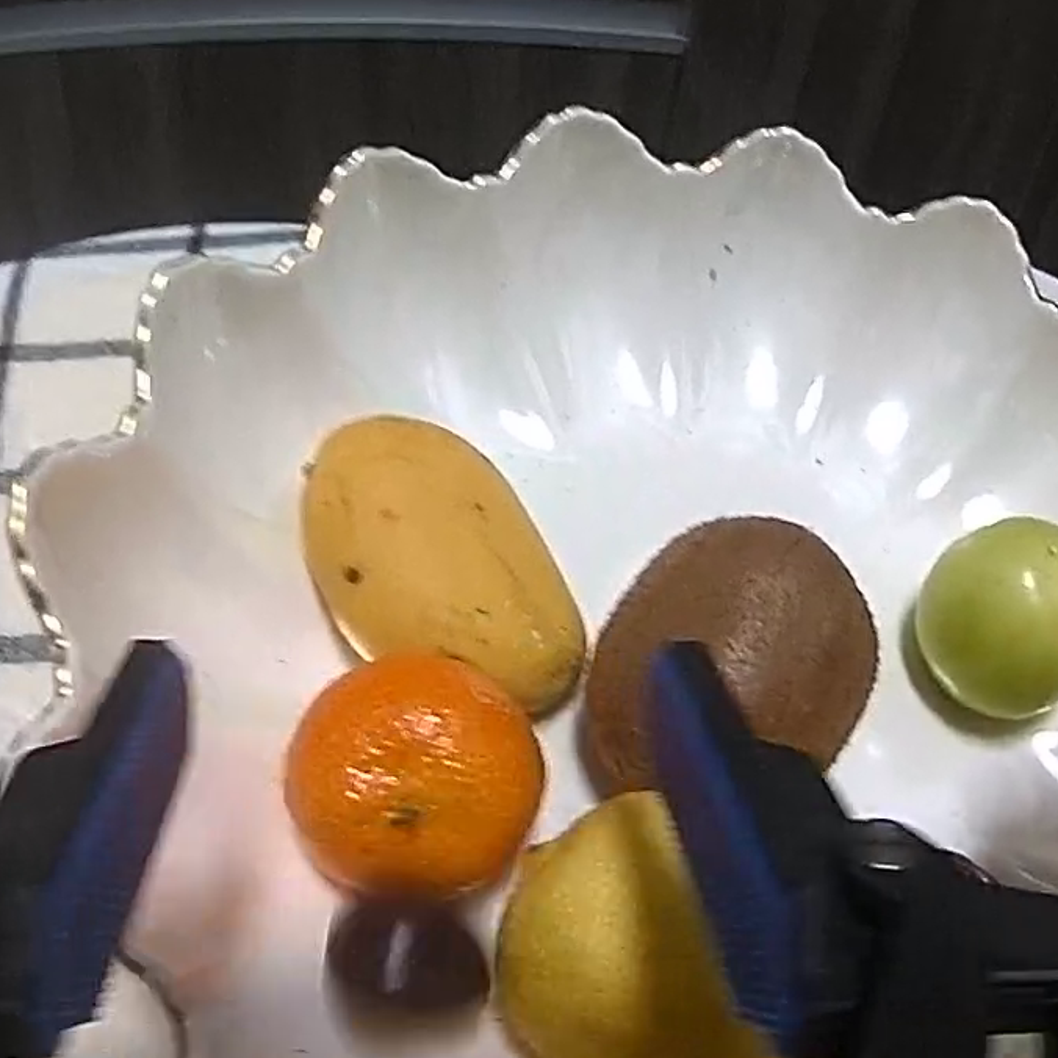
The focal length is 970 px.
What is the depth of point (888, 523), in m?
0.24
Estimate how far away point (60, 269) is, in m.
0.32
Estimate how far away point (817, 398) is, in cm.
26.5
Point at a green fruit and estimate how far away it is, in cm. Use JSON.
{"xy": [1011, 615], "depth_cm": 18.1}
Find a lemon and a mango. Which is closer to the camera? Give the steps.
Lemon: pixel (633, 964), depth ≈ 12.3 cm
Mango: pixel (437, 557), depth ≈ 19.4 cm
Comparison: 12.3 < 19.4
Closer: lemon
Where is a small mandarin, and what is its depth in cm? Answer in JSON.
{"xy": [417, 772], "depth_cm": 15.6}
